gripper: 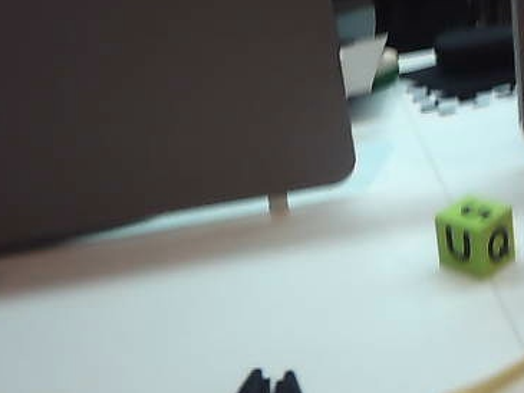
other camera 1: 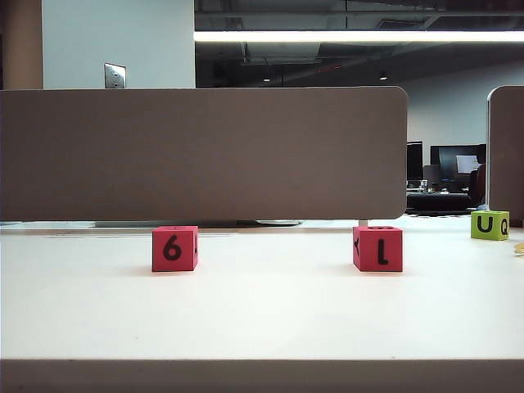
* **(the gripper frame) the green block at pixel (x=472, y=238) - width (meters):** 0.070
